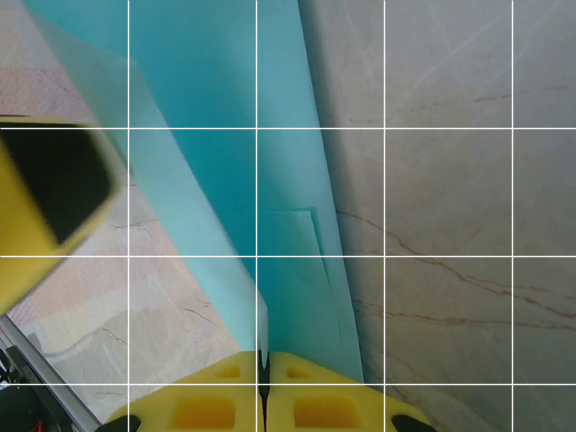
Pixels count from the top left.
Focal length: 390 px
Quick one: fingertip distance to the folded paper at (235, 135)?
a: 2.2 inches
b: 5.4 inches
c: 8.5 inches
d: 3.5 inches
a: 2.2 inches

